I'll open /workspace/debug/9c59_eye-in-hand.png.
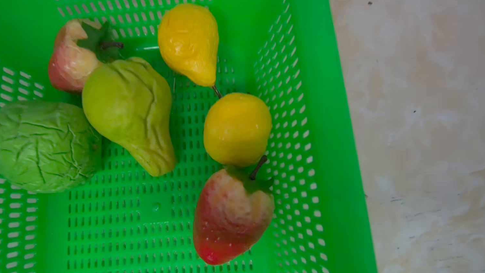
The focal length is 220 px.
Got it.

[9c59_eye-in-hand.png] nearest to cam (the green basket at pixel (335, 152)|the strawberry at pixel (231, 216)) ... the green basket
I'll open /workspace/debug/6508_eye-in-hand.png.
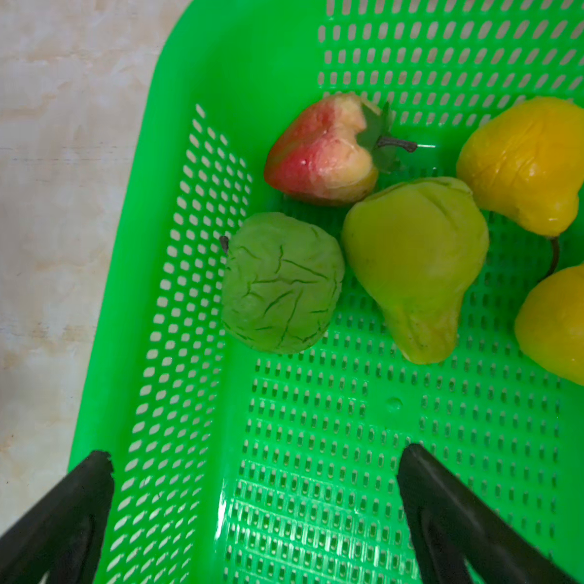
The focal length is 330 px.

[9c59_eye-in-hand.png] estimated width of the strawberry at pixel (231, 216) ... 6 centimeters
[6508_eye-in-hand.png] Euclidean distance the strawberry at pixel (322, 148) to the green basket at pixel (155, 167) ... 8 centimeters
